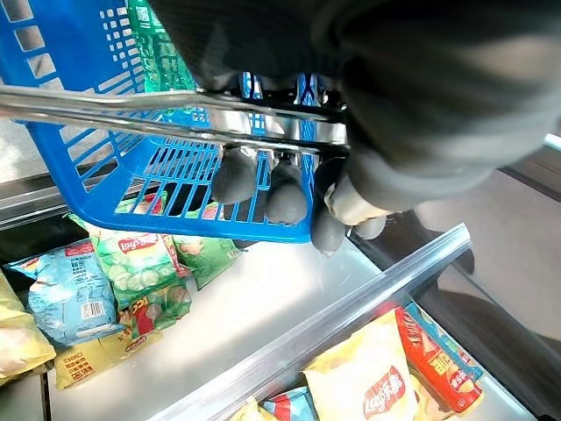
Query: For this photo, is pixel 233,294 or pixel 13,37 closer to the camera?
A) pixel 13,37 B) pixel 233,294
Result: A) pixel 13,37
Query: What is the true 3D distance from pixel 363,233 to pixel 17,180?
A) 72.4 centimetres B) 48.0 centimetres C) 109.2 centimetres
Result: A) 72.4 centimetres
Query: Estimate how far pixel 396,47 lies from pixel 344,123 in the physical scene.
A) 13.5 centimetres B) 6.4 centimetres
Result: B) 6.4 centimetres
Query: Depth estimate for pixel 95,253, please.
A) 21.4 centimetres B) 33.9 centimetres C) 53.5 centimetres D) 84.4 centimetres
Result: C) 53.5 centimetres
